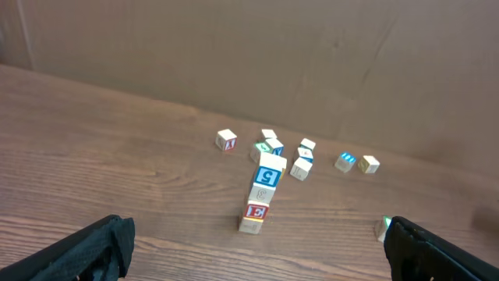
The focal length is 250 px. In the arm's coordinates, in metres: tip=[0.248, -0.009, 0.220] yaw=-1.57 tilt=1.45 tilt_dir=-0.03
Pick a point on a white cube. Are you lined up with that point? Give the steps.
White cube: pixel (302, 166)
Going straight down, the gripper lands: below the image
Error right in the image ≈ 0.159 m
Error up in the image ≈ 0.327 m
Image right, in the arm's axes = (cos(yaw), sin(yaw)) = (cos(-1.57), sin(-1.57)) = (0.001, -1.000)
Image up, in the arm's axes = (-sin(yaw), cos(yaw)) = (1.000, 0.001)
Move = error right * image right + error up * image up = 0.159 * (0.001, -1.000) + 0.327 * (1.000, 0.001) = (0.327, -0.159) m
Target = tip + move = (0.248, -0.009) + (0.327, -0.159) = (0.575, -0.168) m
Distance to move = sqrt(0.327^2 + (-0.159)^2) = 0.364 m
Lined up (within 0.02 m)? 0.364 >= 0.02, so no
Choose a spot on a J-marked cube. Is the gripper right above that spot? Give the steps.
J-marked cube: pixel (226, 139)
Going straight down, the gripper lands: below the image
Error right in the image ≈ 0.005 m
Error up in the image ≈ 0.363 m
Image right, in the arm's axes = (cos(yaw), sin(yaw)) = (cos(-1.57), sin(-1.57)) = (0.001, -1.000)
Image up, in the arm's axes = (-sin(yaw), cos(yaw)) = (1.000, 0.001)
Move = error right * image right + error up * image up = 0.005 * (0.001, -1.000) + 0.363 * (1.000, 0.001) = (0.363, -0.005) m
Target = tip + move = (0.248, -0.009) + (0.363, -0.005) = (0.611, -0.014) m
Distance to move = sqrt(0.363^2 + (-0.005)^2) = 0.363 m
Lined up (within 0.02 m)? 0.363 >= 0.02, so no
